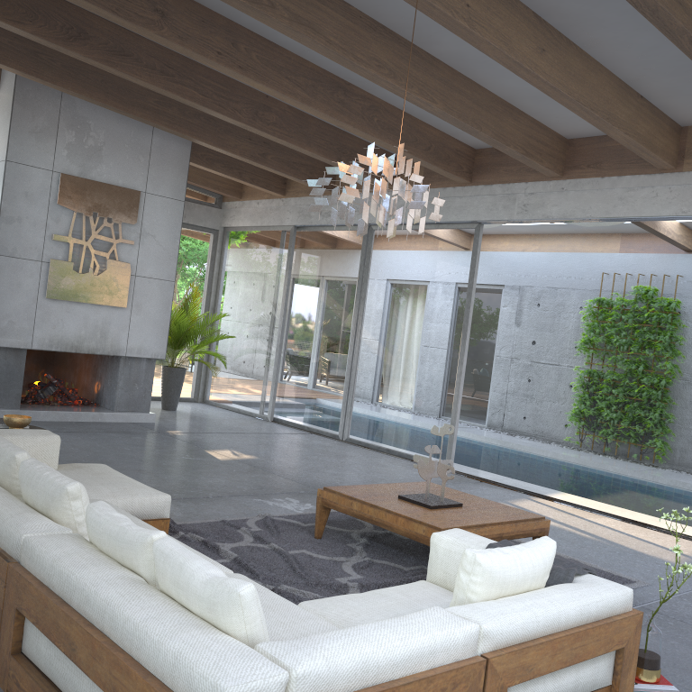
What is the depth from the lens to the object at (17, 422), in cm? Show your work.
Edge pixels: (3, 420), (31, 420)
True size across the view ≈ 18.7 cm
Apparent size = 31 - 3 = 28 px
Focal length ≈ 800 px
Distance = focal length × true size / apparent size = 800 × 18.7 / 28 = 534.3 cm
